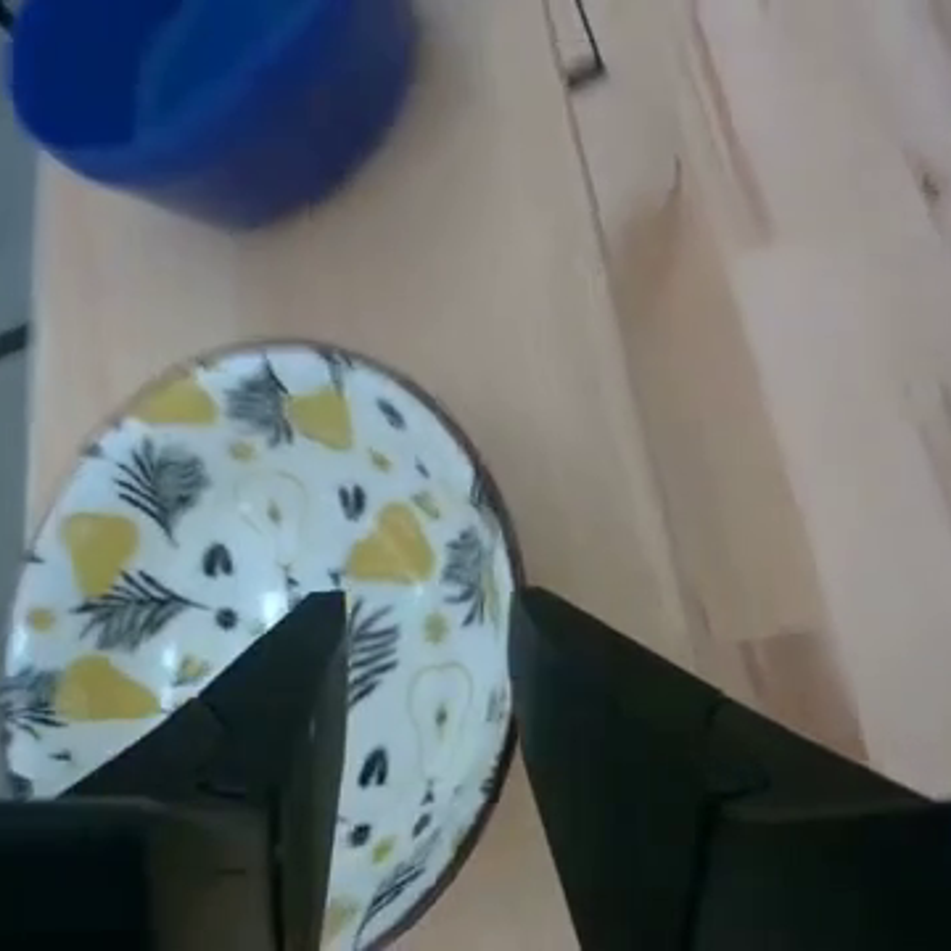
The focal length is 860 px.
To be in the horizontal centre of the wrist-camera image, the glossy blue mini bowl at [212, 104] would need to be nudged to the right.
The patterned bowl at [159, 571] is out of line with the gripper, and to fix that it must be moved in the image to the right.
Toward the glossy blue mini bowl at [212, 104], the patterned bowl at [159, 571] must move in the image in this vertical direction: up.
